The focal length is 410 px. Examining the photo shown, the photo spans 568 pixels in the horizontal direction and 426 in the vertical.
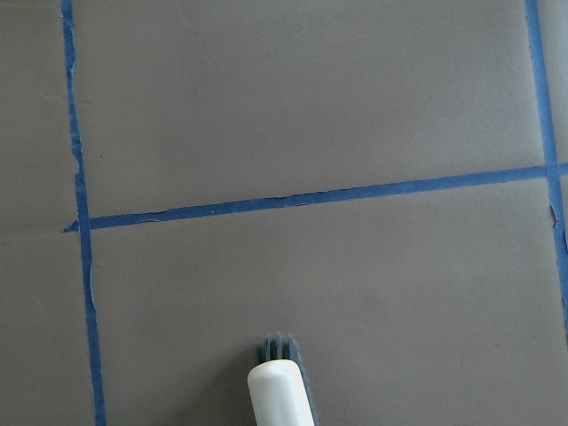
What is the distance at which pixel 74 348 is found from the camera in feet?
1.178

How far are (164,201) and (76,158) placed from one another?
0.088m

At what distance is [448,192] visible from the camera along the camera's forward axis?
34.5cm

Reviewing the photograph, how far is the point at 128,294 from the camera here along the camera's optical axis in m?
0.358

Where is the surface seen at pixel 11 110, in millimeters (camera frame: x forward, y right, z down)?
(366, -245, -91)

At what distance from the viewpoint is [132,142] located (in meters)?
0.360

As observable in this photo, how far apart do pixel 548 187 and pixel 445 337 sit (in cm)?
15.2

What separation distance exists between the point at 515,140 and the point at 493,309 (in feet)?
0.466

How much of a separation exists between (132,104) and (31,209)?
13.0 cm

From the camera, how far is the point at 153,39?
1.183ft

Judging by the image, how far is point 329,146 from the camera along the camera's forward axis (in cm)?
35.1

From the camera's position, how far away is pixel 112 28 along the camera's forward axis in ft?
1.190

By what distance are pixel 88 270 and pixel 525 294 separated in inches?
14.70

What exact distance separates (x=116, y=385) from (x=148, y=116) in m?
0.236

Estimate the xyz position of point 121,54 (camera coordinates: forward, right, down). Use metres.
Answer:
(0.362, -0.145, -0.139)

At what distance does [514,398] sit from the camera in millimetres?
338

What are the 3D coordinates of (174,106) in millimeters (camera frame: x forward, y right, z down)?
(358, -97, -91)

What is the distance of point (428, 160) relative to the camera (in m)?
0.346
